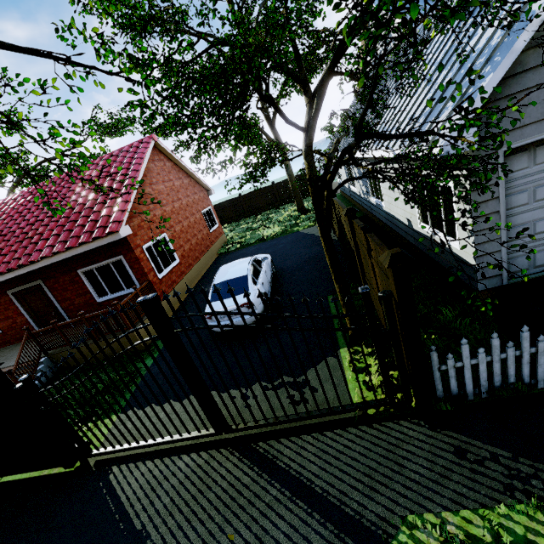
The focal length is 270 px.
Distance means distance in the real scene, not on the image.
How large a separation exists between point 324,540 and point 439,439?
1.97 metres

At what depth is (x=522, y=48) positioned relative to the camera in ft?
12.0

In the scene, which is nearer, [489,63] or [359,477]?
[359,477]

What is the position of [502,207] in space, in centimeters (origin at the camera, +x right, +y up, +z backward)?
(398, 111, -469)

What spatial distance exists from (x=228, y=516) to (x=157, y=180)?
1256 centimetres

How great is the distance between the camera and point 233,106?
377 centimetres

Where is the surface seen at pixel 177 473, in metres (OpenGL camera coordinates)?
(-1.61, -3.42, -4.61)

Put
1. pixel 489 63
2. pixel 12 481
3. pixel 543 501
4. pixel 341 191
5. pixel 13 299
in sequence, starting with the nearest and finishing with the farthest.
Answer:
pixel 543 501, pixel 489 63, pixel 12 481, pixel 13 299, pixel 341 191

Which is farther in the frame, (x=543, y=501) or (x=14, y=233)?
(x=14, y=233)

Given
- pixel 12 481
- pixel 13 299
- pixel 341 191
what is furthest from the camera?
pixel 341 191

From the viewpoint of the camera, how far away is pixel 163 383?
22.6 feet

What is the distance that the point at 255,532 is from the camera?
350 centimetres

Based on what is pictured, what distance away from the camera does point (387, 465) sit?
3678mm

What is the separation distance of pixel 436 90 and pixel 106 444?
9929mm

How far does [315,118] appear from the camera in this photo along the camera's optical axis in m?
4.62

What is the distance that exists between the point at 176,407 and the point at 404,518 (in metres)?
4.64

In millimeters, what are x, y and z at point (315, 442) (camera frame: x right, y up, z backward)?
(692, -2692, -4297)

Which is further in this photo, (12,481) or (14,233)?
(14,233)

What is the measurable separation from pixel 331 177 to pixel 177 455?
5.54 meters

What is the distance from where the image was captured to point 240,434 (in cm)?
488

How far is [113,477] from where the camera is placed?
4984 mm

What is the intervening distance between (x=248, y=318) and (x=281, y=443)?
3353mm

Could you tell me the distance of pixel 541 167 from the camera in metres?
4.53
